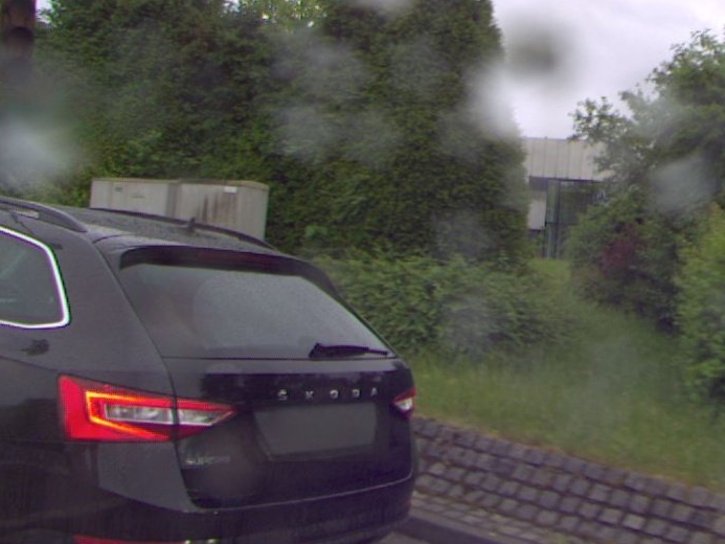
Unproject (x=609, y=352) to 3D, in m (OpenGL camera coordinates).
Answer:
(2.29, -0.72, -9.39)

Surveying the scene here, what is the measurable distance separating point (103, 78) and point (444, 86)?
13.8 feet

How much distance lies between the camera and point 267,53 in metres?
11.5

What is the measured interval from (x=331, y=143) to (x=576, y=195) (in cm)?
4633

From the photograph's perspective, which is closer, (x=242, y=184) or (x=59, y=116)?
(x=242, y=184)

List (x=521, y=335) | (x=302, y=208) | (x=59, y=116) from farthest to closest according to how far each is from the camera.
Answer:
(x=59, y=116), (x=302, y=208), (x=521, y=335)

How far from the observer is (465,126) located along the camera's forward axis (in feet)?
32.2

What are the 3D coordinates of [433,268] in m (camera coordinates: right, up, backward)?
(0.66, 0.04, -9.44)

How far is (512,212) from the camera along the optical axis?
10.0 m

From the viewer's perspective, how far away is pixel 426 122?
9831 mm

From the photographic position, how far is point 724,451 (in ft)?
19.1

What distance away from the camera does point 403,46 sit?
1027 centimetres

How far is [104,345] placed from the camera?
11.4ft

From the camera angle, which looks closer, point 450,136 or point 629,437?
point 629,437

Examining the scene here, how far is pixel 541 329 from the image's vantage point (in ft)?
30.4

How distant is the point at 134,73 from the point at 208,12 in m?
1.04

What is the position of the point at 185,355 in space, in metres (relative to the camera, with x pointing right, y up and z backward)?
(-0.56, -0.26, -3.58)

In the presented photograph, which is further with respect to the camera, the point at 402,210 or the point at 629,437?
the point at 402,210

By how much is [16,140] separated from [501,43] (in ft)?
18.8

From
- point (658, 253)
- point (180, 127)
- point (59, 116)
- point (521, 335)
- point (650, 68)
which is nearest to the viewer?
point (521, 335)

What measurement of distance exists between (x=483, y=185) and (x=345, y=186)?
135 cm

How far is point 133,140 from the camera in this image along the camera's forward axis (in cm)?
1163

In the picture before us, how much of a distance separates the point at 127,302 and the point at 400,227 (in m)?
6.25
